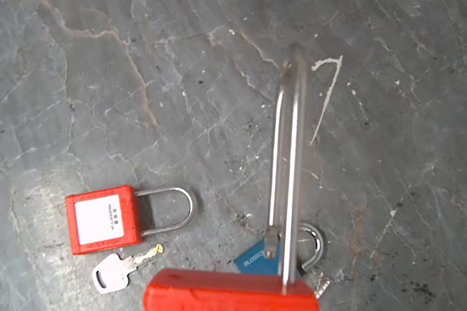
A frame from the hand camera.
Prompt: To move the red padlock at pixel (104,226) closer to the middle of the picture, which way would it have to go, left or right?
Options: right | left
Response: right

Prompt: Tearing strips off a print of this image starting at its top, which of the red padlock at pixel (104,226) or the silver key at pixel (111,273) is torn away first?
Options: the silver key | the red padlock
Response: the red padlock

